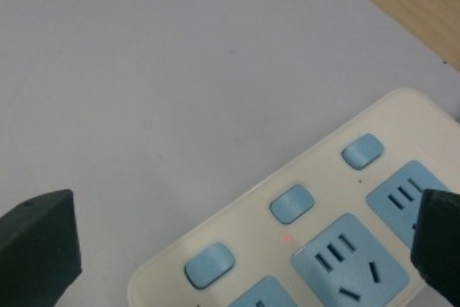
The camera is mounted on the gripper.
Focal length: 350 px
the small blue switch @ (363, 151) how wide
In inches, please.
0.4 inches
Which sits in front relative to the camera, the small blue switch @ (363, 151) or the power strip?
The power strip
The small blue switch @ (363, 151) from the power strip @ (277, 287), distance in inches?
2.8 inches
